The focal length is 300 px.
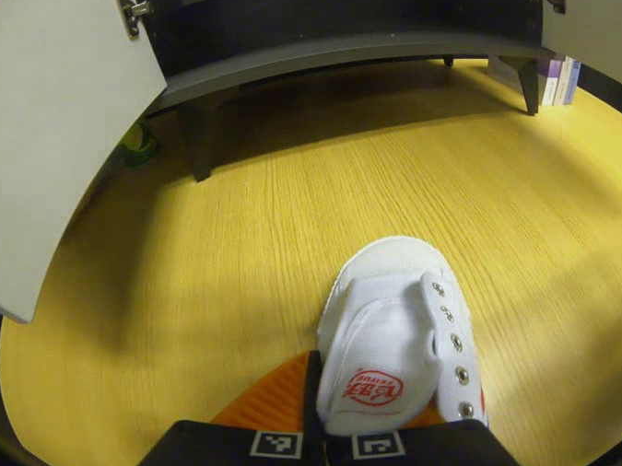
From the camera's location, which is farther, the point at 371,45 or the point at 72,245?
the point at 72,245

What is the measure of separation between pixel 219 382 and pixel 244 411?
0.10 meters

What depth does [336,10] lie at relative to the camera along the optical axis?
313 mm

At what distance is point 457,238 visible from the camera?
0.21m

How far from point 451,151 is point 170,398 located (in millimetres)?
361

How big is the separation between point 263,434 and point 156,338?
0.17m

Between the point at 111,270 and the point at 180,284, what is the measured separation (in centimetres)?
9.9

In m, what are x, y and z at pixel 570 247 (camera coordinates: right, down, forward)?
(0.217, 0.018, 0.175)

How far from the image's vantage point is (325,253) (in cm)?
22.6

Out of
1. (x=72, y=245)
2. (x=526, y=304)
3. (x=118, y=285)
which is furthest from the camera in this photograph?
(x=72, y=245)

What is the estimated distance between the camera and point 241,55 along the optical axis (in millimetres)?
235

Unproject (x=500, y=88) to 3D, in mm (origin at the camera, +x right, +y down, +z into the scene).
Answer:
(310, -265, 353)

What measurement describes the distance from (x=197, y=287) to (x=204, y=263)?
0.084 feet

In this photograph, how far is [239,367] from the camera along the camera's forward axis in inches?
7.02

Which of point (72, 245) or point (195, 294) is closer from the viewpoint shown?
point (195, 294)

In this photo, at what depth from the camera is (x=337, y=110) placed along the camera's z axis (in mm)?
356

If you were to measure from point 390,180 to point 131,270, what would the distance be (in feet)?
0.88

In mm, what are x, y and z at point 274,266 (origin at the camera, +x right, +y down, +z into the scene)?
(-29, 30, 227)

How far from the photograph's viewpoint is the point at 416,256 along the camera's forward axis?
0.16m

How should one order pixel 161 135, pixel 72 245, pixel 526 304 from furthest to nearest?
pixel 161 135 → pixel 72 245 → pixel 526 304

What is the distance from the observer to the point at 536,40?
203 mm

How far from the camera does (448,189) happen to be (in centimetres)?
24.2

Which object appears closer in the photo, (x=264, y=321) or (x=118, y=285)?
(x=264, y=321)
